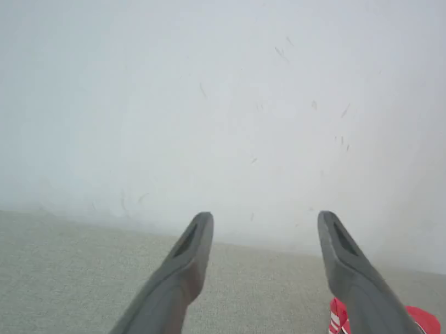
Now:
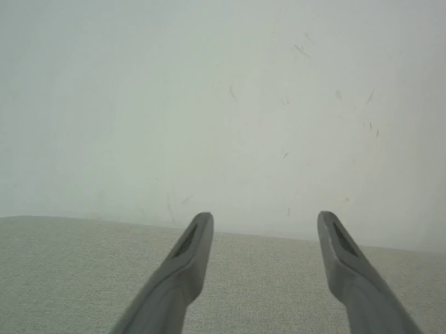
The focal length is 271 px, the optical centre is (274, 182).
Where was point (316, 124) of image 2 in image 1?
[288, 131]
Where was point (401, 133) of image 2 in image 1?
[370, 149]
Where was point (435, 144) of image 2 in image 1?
[401, 163]
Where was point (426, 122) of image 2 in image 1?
[395, 142]
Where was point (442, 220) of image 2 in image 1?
[398, 234]
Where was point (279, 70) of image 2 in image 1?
[256, 71]
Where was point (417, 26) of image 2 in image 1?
[401, 46]
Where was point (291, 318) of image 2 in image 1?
out of view
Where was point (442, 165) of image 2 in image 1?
[404, 184]
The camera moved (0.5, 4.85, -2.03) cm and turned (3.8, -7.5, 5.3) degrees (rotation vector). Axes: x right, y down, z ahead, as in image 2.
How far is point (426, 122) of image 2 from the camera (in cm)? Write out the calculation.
Match in image 1: (395, 142)
Lens distortion: small
Corrected for the turn = (395, 142) rotated by (-3.8, 7.5, -5.3) degrees = (435, 145)
Disparity in y = 145 − 122 = 23 px
Pixels from centre = 145 − 182 = -37 px
Depth = (focal length × move down − pixels from centre × move ahead) ÷ disparity = (271 × 4.85 − (-37) × (-2.03)) ÷ 23 = (1314.35 − 75.11) ÷ 23 = 1239.24 ÷ 23 = 53.9 cm
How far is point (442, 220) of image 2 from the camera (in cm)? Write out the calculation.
Match in image 1: (398, 234)
Lens distortion: small
Corrected for the turn = (398, 234) rotated by (-3.8, 7.5, -5.3) degrees = (452, 243)
Disparity in y = 243 − 220 = 23 px
Pixels from centre = 243 − 182 = 61 px
Depth = (focal length × move down − pixels from centre × move ahead) ÷ disparity = (271 × 4.85 − 61 × (-2.03)) ÷ 23 = (1314.35 − (-123.83)) ÷ 23 = 1438.18 ÷ 23 = 62.5 cm
